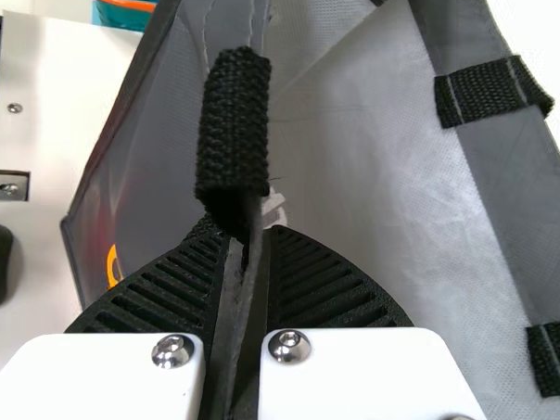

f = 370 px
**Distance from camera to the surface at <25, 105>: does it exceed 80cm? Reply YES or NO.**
NO.

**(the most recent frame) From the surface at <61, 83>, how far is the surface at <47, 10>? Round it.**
27cm or so.

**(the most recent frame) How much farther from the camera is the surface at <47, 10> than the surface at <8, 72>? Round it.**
18cm more distance.

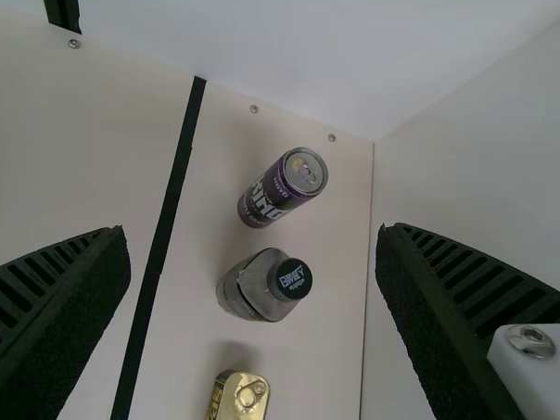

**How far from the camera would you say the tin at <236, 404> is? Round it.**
About 39cm.

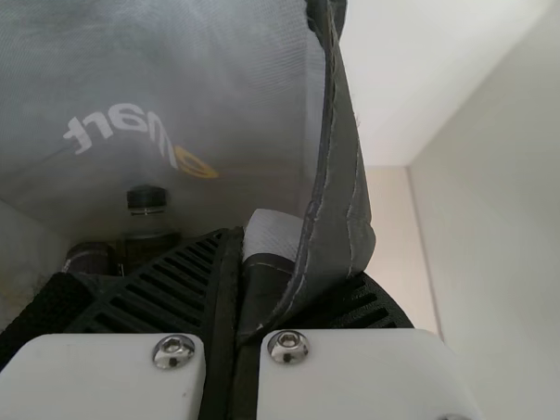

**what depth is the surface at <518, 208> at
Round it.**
It's roughly 35cm from the lens.

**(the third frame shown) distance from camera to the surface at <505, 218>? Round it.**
The camera is 37cm from the surface at <505, 218>.

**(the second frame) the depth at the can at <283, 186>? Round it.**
Around 38cm.

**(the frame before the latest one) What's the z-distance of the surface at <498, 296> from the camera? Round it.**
8cm, roughly.

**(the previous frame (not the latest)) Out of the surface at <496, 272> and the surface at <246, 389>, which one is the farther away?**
The surface at <246, 389>, I'd say.

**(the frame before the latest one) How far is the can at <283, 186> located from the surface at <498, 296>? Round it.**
I'd say 31cm.

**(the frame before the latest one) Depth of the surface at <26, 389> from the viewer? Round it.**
Close to 6cm.

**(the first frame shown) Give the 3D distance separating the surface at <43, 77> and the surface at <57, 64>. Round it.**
Somewhere around 3cm.

